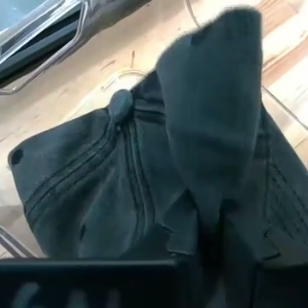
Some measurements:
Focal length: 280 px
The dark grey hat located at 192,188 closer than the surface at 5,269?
no
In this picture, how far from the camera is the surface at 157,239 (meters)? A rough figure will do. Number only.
0.07
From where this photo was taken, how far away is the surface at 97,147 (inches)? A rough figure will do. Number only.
6
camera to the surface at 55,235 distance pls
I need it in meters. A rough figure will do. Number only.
0.15
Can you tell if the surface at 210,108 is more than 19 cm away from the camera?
no
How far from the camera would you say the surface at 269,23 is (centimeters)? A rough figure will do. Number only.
28
